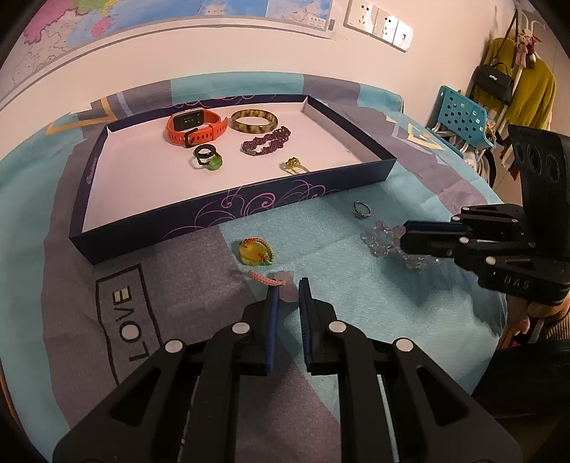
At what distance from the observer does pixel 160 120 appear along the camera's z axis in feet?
0.711

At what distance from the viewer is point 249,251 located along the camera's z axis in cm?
13.7

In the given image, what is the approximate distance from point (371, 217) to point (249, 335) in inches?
6.05

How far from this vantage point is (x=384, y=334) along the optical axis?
12.1cm

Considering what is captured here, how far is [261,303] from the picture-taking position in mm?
98

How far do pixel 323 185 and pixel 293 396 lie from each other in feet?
0.510

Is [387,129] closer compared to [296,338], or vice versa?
[296,338]

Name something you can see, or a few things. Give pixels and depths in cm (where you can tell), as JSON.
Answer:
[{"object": "dark blue tray", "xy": [270, 204], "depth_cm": 16.7}, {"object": "green stone", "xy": [215, 162], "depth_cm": 18.4}, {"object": "blue chair", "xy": [463, 118]}]

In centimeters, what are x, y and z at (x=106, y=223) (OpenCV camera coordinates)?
(-14.5, -0.5, 13.2)

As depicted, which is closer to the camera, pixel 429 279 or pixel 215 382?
pixel 215 382

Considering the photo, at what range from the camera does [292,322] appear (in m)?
0.120

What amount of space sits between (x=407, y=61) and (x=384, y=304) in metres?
0.692

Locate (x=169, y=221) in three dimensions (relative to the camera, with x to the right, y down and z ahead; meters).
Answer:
(-0.076, -0.005, 0.126)

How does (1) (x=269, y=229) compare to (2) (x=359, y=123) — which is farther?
(2) (x=359, y=123)

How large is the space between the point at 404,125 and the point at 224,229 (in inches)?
18.31

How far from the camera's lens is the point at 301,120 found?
293mm

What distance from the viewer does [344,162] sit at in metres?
0.236

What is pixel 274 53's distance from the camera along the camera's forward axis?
1.018 ft
